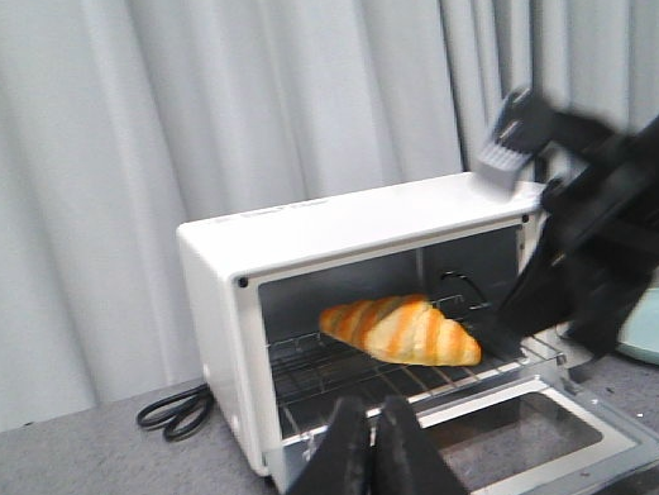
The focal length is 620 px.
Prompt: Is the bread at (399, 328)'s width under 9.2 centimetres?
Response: yep

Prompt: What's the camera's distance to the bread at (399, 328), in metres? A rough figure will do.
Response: 0.54 metres

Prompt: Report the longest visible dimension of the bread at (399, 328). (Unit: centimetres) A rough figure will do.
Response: 14 centimetres

